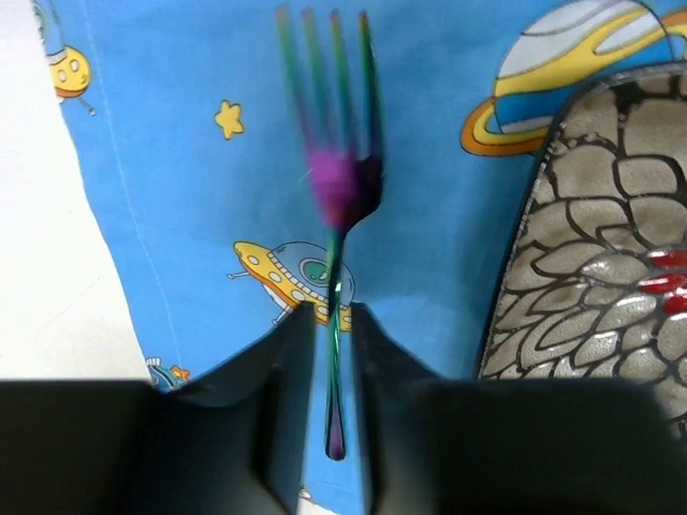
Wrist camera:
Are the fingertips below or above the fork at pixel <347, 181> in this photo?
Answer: below
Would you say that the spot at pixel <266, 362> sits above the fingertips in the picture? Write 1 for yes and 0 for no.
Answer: 0
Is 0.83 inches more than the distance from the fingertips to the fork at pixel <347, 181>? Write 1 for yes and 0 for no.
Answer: 0
